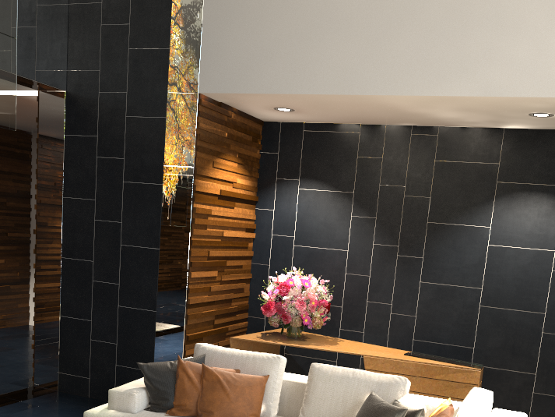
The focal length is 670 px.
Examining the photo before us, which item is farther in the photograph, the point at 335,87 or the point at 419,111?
the point at 419,111

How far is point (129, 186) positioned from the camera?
6.19 metres

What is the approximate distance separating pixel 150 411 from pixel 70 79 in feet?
11.0

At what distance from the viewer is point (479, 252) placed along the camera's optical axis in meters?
6.23

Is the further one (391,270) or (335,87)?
(391,270)

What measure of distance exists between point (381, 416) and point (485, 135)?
3301 millimetres

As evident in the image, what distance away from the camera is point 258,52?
577 centimetres

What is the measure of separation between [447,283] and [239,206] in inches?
84.7

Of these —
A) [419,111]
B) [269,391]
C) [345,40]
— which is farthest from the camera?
[419,111]

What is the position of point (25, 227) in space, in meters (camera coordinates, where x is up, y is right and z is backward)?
(-0.30, -3.69, -10.07)

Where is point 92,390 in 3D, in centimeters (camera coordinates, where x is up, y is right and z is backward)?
(-172, -178, -625)

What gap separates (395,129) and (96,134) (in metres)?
2.74

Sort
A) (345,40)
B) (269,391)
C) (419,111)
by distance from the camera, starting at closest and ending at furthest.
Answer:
(269,391), (345,40), (419,111)

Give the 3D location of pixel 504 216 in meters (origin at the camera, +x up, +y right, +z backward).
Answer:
(-0.07, 2.05, -6.17)

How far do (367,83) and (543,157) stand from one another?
6.09 feet

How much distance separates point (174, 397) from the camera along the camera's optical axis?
4.48m

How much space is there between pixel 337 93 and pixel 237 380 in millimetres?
2391

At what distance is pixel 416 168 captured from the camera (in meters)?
6.51

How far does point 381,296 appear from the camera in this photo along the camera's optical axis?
655 centimetres

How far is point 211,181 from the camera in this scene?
6218mm

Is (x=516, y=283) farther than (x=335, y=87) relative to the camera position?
Yes

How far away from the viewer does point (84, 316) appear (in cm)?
632

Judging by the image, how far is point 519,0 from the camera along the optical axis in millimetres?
5025
